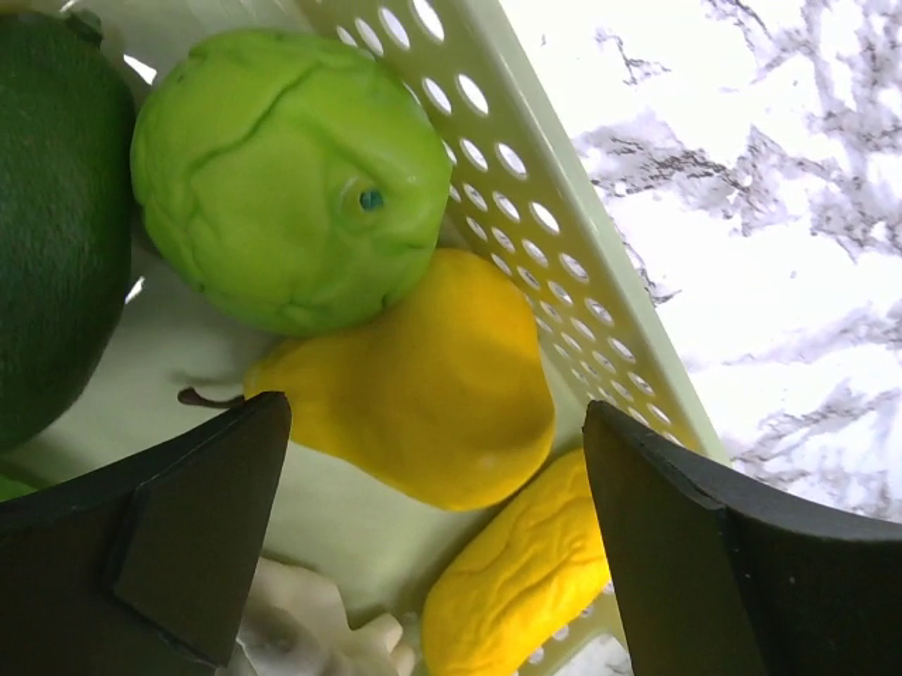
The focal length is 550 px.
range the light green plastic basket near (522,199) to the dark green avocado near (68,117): 9.0 cm
